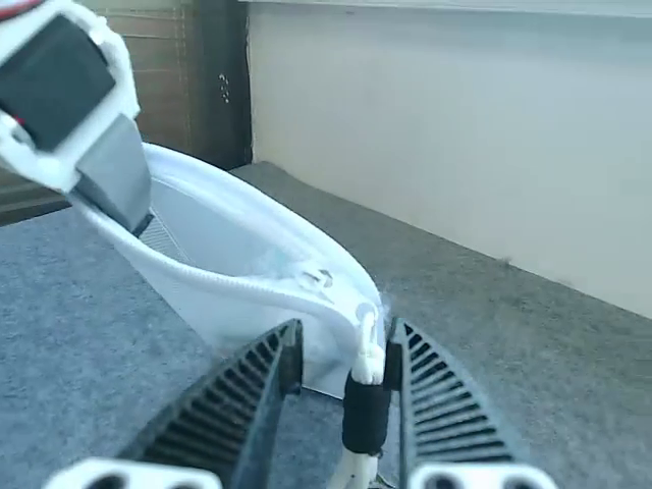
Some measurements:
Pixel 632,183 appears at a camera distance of 39.9 centimetres.
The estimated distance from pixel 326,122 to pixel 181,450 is 60.5 centimetres.
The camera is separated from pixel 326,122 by 64.8 centimetres.
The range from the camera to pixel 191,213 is 18.4 centimetres.
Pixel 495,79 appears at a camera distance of 45.6 centimetres.
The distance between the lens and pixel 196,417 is 8.8 centimetres.
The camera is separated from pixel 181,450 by 8.1 centimetres.
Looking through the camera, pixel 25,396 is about 31.2 centimetres away.
